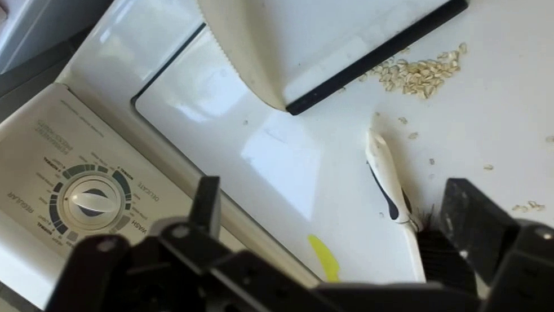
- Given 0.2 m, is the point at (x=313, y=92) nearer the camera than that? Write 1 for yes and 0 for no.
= 0
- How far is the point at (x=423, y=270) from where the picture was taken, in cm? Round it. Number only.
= 52
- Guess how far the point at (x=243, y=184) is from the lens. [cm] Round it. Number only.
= 54
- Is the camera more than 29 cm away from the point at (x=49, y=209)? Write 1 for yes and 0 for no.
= 1
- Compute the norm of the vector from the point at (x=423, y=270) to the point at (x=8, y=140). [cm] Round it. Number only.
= 51
